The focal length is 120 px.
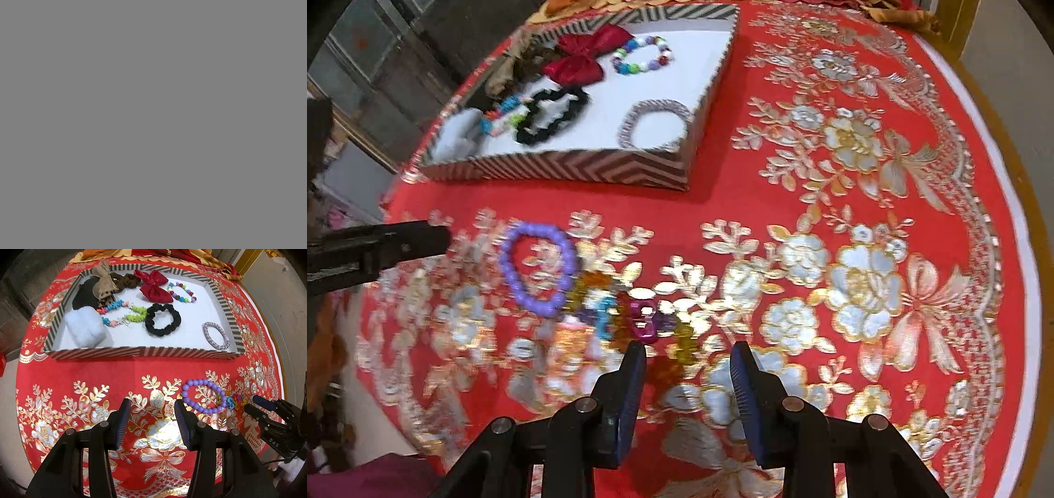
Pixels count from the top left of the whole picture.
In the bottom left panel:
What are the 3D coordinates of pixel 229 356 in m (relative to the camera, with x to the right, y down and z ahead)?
(0.133, -0.031, 0.170)

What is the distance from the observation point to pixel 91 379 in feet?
0.51

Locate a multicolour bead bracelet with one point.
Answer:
(182, 293)

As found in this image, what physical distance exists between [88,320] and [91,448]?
145 millimetres

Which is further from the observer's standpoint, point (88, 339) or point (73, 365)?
point (73, 365)

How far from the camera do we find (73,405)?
142 millimetres

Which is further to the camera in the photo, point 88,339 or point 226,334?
point 226,334

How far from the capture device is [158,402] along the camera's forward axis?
0.528ft

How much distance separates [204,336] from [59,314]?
0.878 feet

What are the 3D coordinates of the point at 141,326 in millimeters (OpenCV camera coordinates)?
(-17, -78, 181)

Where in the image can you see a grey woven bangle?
(216, 336)

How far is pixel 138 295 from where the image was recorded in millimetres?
197

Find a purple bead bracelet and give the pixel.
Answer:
(203,396)

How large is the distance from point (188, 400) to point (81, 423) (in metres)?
0.16

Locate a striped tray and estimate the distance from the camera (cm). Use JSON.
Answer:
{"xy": [141, 352], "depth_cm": 15.1}

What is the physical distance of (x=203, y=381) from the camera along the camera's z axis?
16.9 centimetres

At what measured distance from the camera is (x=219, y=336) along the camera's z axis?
201 mm

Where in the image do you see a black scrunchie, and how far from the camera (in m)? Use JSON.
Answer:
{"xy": [162, 320], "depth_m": 0.190}

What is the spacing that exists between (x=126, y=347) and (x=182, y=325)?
11.9 cm

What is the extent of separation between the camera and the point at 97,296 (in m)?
0.15

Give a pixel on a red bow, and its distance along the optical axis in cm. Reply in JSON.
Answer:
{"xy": [155, 290], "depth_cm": 18.9}

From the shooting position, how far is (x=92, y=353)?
0.14 metres

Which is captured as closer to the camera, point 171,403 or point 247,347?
point 171,403
